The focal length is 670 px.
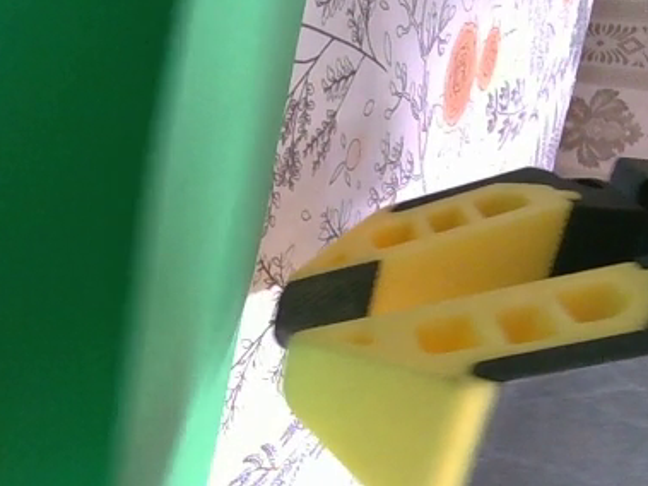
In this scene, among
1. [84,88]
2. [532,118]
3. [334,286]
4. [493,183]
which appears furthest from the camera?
[532,118]

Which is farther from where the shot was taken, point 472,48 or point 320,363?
point 472,48

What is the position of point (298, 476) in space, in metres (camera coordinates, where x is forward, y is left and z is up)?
(0.210, 0.008, -0.075)

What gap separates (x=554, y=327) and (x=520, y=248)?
0.040 meters

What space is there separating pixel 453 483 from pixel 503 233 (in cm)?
5.6

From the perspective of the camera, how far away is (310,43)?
0.489 feet

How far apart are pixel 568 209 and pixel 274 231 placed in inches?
2.46

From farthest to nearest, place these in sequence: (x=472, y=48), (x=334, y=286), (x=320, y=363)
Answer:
1. (x=472, y=48)
2. (x=334, y=286)
3. (x=320, y=363)

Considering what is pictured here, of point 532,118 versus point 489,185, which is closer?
point 489,185

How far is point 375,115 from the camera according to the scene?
0.638ft

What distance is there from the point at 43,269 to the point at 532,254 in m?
0.100

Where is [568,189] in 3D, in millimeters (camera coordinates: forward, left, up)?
(153, -53, 12)

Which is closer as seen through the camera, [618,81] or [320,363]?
[320,363]

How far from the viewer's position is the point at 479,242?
142 mm

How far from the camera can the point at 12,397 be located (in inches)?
3.47

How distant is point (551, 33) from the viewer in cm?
41.6

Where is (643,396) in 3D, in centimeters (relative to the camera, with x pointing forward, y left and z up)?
(10.0, -4.6, -2.2)

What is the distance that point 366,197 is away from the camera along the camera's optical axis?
8.01 inches

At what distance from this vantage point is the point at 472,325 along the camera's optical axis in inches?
4.41

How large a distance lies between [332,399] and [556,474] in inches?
1.46

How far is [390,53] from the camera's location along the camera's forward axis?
19.4 centimetres

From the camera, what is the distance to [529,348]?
4.06 inches

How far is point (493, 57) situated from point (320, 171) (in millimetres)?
166
